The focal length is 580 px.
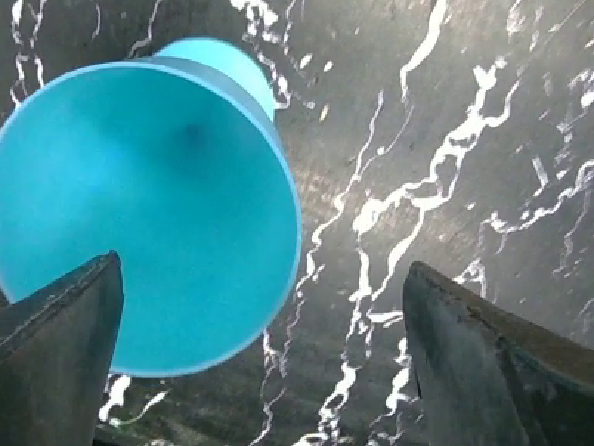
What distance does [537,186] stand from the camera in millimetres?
325

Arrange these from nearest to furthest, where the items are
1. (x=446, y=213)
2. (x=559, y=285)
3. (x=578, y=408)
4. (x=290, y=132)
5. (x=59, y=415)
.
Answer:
(x=578, y=408) < (x=59, y=415) < (x=290, y=132) < (x=446, y=213) < (x=559, y=285)

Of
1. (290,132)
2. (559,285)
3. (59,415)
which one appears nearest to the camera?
(59,415)

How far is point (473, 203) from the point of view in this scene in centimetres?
32.6

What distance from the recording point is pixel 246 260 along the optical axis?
193 mm

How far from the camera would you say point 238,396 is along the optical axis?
36.4 centimetres

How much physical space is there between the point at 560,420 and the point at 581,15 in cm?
28.0

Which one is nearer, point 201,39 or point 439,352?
point 439,352

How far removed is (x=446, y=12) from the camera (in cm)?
28.8

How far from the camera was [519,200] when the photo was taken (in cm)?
32.7

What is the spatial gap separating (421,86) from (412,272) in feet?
0.616

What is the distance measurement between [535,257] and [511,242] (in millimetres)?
18

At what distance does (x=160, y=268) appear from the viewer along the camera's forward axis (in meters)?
0.201

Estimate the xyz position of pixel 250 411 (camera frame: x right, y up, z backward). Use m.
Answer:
(-0.030, -0.118, -0.368)

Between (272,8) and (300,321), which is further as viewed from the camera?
(300,321)

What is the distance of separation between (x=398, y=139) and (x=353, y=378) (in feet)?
0.497

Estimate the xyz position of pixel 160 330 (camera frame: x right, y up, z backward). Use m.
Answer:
(-0.041, -0.032, -0.175)

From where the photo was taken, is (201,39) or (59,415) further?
(201,39)

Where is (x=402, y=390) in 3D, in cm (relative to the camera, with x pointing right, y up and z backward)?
(6.6, -10.4, -36.9)

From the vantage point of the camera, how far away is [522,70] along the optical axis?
30.1 cm

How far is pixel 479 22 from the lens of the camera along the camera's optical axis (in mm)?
291

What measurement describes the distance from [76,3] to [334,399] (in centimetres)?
27.2

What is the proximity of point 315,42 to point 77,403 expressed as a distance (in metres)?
0.224
